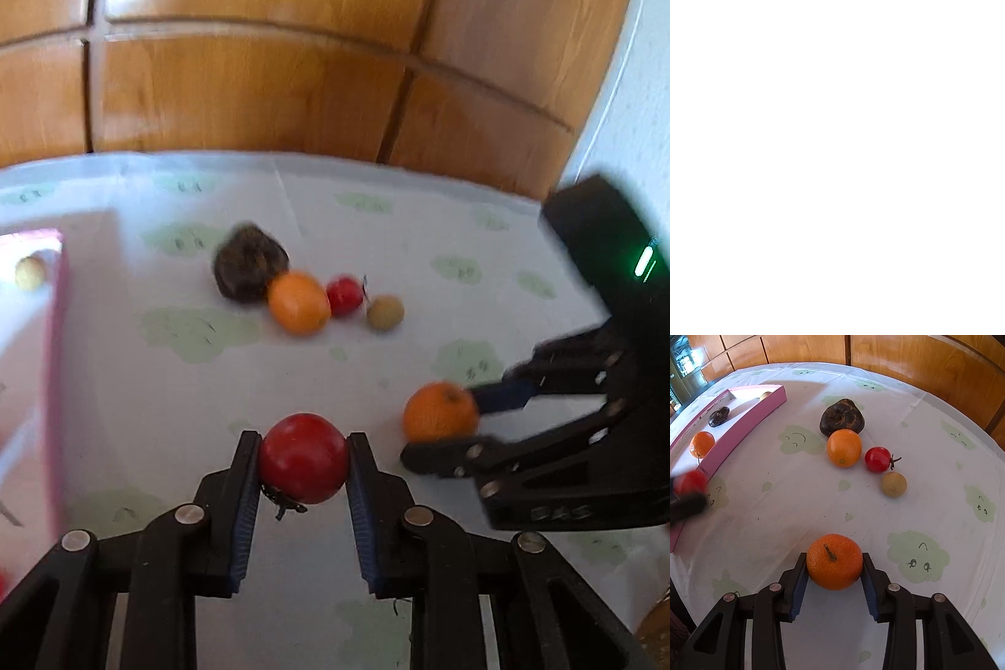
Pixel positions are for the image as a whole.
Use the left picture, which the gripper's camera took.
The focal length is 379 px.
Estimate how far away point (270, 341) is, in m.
0.220
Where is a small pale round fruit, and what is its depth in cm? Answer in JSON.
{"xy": [29, 273], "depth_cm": 18.7}
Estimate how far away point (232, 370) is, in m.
0.201
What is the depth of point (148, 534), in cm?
6.6
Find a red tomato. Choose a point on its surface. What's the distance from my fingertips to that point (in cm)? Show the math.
Where the fingertips would meet: at (301, 440), depth ≈ 13.1 cm
Red tomato: at (303, 458), depth ≈ 10.1 cm
Ahead = object depth − fingertip depth = 10.1 − 13.1 = -3.0 cm
Right of the fingertips ≈ 0.1 cm
Down from the fingertips ≈ -0.3 cm
Distance = √(ahead² + right² + down²) = √((-3.0)² + 0.1² + (-0.3)²) = 3.0 cm
